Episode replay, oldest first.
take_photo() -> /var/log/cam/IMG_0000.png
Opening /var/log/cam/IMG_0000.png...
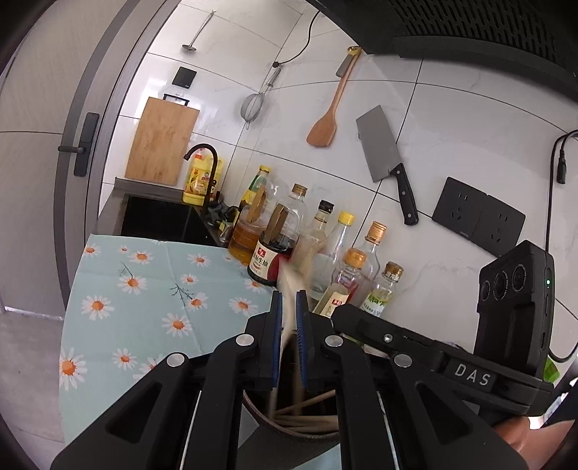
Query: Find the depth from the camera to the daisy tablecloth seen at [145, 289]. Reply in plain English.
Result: The daisy tablecloth seen at [145, 289] sits about 34.7 cm away.
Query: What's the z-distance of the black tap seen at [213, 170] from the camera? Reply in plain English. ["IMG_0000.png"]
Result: Maybe 84.5 cm.
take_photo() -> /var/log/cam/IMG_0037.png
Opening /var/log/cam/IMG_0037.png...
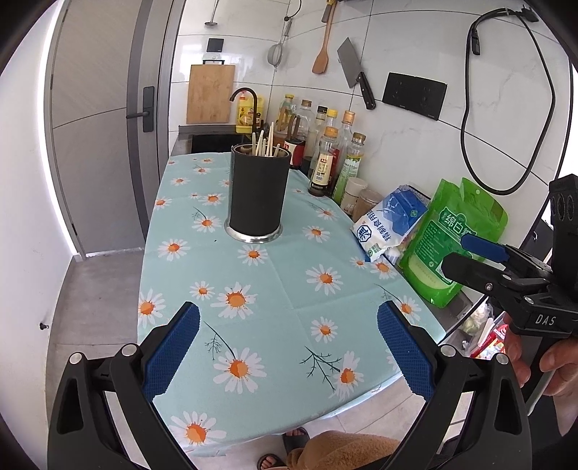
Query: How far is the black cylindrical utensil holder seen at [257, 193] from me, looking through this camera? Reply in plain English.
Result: It's about 36.5 cm away.
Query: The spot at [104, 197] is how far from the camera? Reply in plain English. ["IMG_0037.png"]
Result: Approximately 109.0 cm.
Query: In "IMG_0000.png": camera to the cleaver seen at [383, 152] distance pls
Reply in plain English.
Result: Close to 41.9 cm.
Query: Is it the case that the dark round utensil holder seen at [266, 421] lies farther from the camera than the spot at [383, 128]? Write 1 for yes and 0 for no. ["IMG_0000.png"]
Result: 0
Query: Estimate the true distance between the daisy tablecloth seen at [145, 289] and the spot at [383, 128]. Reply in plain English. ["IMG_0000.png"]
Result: About 59.0 cm, straight-line.
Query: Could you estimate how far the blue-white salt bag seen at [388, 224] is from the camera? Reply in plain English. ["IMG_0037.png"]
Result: 44.0 cm.
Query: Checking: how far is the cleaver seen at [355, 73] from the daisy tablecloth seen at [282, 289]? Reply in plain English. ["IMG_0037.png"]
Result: Roughly 61.2 cm.
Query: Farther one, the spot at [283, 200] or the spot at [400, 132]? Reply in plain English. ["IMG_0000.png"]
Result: I think the spot at [283, 200].
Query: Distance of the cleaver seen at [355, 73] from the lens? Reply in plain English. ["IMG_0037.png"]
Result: Estimated at 49.0 cm.
